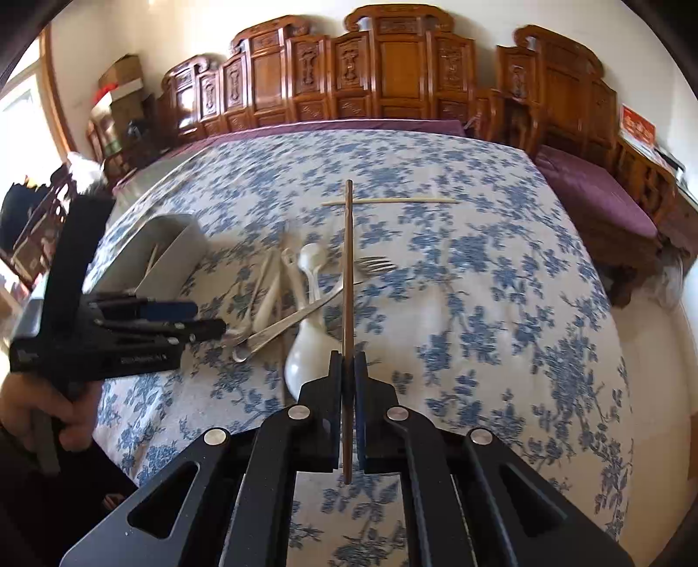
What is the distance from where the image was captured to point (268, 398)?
0.20m

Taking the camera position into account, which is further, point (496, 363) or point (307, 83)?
point (307, 83)

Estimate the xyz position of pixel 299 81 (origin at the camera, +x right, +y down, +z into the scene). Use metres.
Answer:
(-0.250, -1.105, 1.055)

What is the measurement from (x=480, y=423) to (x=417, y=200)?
29.9 cm

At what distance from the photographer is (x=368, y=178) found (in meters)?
0.42

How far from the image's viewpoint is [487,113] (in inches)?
24.76

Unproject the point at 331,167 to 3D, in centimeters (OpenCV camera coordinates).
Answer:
(-3.0, -23.6, 46.2)

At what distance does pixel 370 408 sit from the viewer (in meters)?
0.08

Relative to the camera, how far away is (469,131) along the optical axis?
0.87 metres

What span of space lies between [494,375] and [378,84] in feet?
4.34

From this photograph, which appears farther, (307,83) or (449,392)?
(307,83)

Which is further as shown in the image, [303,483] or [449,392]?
[449,392]

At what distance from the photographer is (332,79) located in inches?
39.96

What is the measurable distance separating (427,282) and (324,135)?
54.5cm

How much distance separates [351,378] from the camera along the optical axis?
114 millimetres

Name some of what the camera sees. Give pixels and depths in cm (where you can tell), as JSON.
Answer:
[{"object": "lone pale chopstick", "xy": [388, 200], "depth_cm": 36.3}, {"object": "dark brown chopstick", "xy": [347, 261]}]

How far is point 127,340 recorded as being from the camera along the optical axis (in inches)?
4.48

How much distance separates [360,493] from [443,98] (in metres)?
1.37
